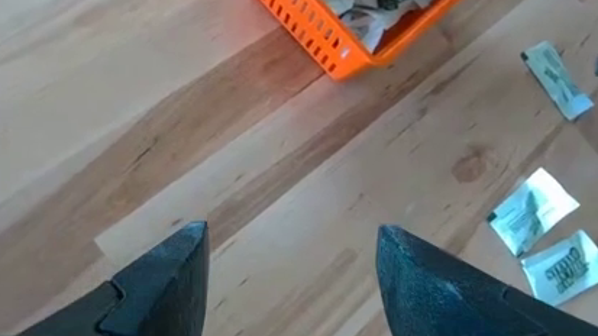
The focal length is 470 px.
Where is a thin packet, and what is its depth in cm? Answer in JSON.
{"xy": [569, 267], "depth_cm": 31.4}
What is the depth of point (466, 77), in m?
0.342
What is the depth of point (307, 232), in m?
0.279
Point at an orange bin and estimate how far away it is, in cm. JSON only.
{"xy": [326, 38], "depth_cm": 27.6}
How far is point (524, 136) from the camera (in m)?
0.340
